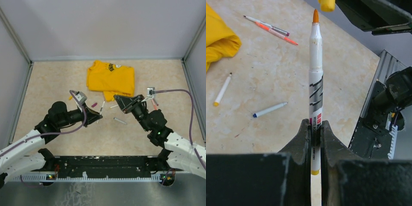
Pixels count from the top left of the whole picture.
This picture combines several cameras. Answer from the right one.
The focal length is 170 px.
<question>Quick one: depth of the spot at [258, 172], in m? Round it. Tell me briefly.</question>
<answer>The spot at [258, 172] lies at roughly 0.03 m from the camera.</answer>
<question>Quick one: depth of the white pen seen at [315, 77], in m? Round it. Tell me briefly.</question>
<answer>The white pen seen at [315, 77] lies at roughly 0.11 m from the camera.</answer>
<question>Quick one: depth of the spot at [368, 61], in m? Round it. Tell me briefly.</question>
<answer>The spot at [368, 61] lies at roughly 0.62 m from the camera.</answer>
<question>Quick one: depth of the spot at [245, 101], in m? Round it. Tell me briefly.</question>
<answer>The spot at [245, 101] lies at roughly 0.37 m from the camera.</answer>
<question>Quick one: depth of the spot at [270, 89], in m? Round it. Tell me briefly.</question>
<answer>The spot at [270, 89] lies at roughly 0.41 m from the camera.</answer>
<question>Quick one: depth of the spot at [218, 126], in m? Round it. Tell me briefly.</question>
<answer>The spot at [218, 126] lies at roughly 0.32 m from the camera.</answer>
